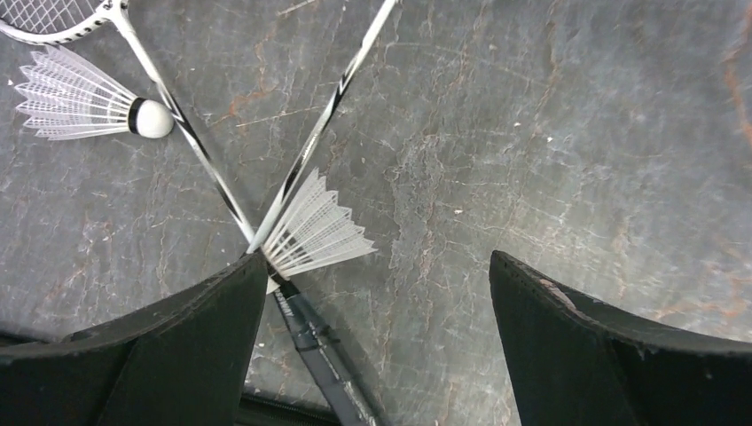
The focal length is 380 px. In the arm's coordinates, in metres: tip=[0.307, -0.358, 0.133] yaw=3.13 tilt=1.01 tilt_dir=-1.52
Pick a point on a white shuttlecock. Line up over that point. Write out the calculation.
White shuttlecock: at (79, 106)
Spot straight below the gripper: (396, 262)
Offset right in the image ≈ -0.203 m
Offset up in the image ≈ 0.102 m
Image right, in the arm's axes = (cos(yaw), sin(yaw)) = (cos(3.13), sin(3.13)) = (-1.000, 0.012)
Image up, in the arm's axes = (-sin(yaw), cos(yaw)) = (-0.012, -1.000)
Move = offset right · image right + offset up · image up = -0.203 · (-1.000, 0.012) + 0.102 · (-0.012, -1.000) = (0.202, -0.104) m
New position = tip + move = (0.307, -0.358) + (0.202, -0.104) = (0.509, -0.462) m
Length of the move = √(0.202² + (-0.104)²) = 0.227 m
Lined up to begin with (within 0.02 m)? 0.227 ≥ 0.02, so no
